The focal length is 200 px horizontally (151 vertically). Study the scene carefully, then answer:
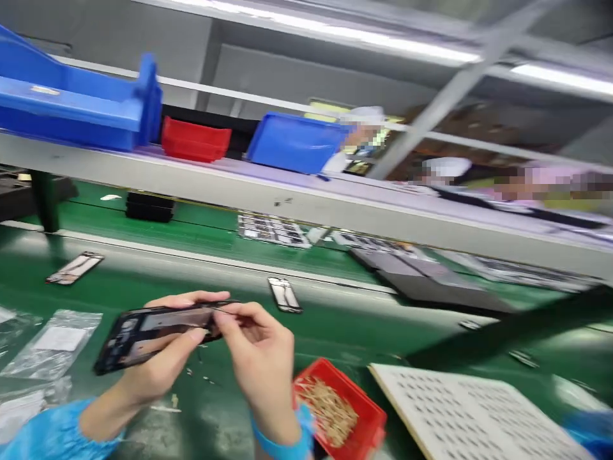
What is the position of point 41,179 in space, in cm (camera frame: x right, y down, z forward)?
(-72.4, -20.7, 31.3)

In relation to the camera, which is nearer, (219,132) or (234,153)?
(219,132)

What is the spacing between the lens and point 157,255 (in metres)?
0.59

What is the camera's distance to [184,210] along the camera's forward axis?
2.921ft

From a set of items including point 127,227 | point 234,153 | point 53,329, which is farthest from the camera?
point 127,227

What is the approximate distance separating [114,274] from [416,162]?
152.87 inches

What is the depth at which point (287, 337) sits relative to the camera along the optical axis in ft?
0.81

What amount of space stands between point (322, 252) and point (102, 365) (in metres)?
1.06

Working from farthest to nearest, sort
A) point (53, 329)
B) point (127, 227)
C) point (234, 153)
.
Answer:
point (127, 227), point (234, 153), point (53, 329)

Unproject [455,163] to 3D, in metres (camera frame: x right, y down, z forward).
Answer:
(0.801, -0.533, 1.757)

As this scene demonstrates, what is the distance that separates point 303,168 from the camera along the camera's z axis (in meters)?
0.57

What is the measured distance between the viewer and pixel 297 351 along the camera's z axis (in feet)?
1.71

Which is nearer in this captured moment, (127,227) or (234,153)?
(234,153)

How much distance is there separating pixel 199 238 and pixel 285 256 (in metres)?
0.41

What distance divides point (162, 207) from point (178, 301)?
2.524 feet

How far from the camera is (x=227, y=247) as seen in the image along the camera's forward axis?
85.0 cm

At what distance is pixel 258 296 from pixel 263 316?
1.408 ft

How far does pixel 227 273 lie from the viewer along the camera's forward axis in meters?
0.67

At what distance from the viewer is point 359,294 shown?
0.95 m

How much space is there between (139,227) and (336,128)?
0.80 m

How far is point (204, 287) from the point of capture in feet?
1.89

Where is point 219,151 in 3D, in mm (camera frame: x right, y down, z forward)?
(-128, -173, 304)
